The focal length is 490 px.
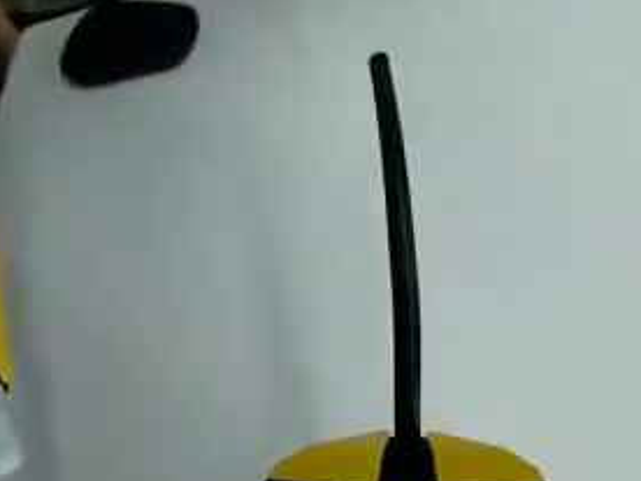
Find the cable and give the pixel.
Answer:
[398,247]

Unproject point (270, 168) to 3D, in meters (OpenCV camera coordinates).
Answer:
(-0.027, -0.038, 0.257)

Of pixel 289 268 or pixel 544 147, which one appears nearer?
pixel 289 268

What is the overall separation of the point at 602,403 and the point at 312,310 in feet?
0.46

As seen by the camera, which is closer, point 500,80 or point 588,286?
point 588,286

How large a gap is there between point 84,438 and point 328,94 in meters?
0.23

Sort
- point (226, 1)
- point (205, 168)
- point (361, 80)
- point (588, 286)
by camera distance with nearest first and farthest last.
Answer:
point (588, 286)
point (205, 168)
point (361, 80)
point (226, 1)

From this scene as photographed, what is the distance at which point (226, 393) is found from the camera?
199 millimetres

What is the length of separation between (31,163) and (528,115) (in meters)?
0.31

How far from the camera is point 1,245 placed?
23.4 cm

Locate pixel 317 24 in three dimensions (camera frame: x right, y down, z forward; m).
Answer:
(-0.005, -0.150, 0.321)

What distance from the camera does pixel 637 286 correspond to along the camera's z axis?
21.7cm

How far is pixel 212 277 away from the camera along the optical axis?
0.23 m

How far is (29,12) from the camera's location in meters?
0.75

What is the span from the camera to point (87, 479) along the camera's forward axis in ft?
0.58

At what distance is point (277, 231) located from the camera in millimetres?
238

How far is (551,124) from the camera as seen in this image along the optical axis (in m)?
0.27

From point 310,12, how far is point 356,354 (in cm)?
24.5
